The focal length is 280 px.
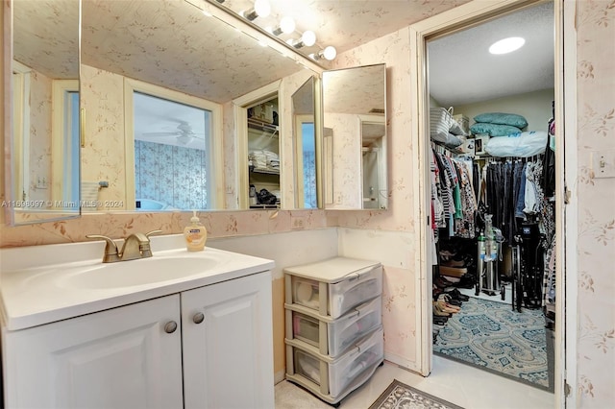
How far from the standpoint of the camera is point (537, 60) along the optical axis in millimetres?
2469

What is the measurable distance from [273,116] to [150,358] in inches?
54.9

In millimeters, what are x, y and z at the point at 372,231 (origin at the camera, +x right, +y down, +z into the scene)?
(455, 192, 1981)

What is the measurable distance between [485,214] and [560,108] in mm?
2244

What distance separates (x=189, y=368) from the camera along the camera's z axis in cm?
78

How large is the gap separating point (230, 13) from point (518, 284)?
3254mm

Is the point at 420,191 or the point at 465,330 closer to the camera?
the point at 420,191

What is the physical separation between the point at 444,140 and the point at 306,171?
5.44ft

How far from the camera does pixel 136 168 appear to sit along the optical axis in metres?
1.16

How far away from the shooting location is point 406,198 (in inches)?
70.8

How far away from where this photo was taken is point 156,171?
1.21 metres

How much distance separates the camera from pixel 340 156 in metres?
2.01

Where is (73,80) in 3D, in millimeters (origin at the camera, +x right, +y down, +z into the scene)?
(-798, -424, 964)

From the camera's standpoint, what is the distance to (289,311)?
1.70 m

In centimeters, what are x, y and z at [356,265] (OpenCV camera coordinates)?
(32, 40, 183)

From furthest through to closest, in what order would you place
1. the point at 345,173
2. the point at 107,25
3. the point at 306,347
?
1. the point at 345,173
2. the point at 306,347
3. the point at 107,25

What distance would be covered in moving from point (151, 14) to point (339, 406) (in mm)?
2094

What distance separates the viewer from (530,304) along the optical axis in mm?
2791

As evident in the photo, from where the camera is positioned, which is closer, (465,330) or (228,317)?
(228,317)

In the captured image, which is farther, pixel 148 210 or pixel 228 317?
pixel 148 210

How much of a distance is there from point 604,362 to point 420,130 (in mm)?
1366

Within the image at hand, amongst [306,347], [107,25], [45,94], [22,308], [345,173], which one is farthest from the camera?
[345,173]

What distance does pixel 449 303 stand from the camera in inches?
111
